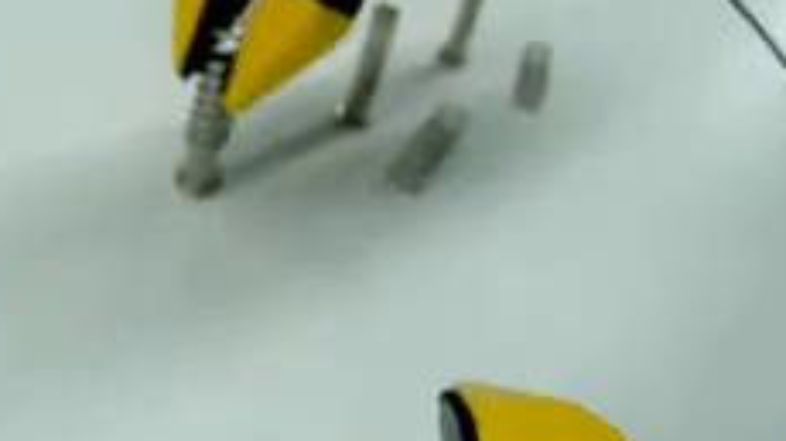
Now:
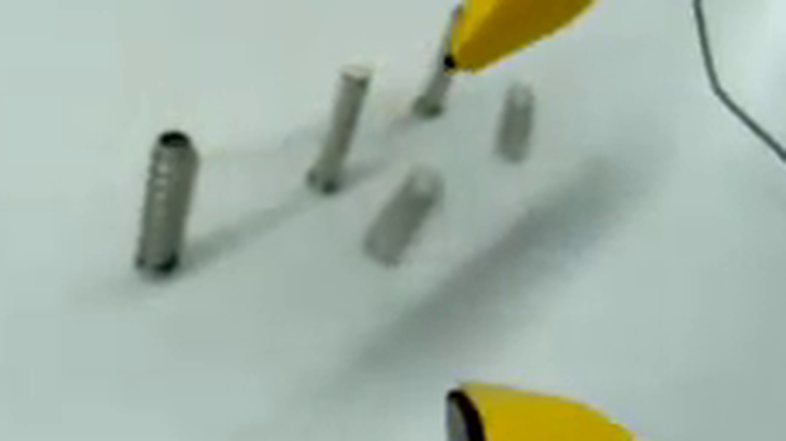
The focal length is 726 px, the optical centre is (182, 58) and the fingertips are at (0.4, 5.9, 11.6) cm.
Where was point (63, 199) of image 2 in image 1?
[88, 146]
